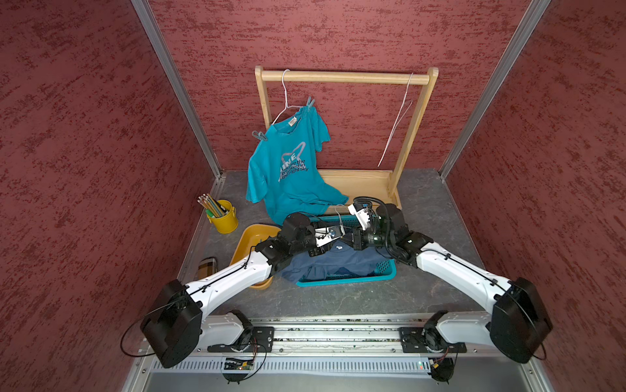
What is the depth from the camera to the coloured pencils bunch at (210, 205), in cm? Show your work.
Actual size ≈ 11.6 cm
Edge pixels: (199, 195), (221, 215)
Size in the image = √((221 − 199)² + (215 − 195)²) = 30 px
Focal length ≈ 240 px
Depth = focal length × actual size / size in the image = 240 × 11.6 / 30 = 92.8 cm
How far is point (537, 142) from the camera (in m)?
0.733
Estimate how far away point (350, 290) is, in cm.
85.7
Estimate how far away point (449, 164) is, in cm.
121.0
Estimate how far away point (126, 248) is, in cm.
68.1
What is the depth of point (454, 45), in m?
0.804
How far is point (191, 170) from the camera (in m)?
1.031
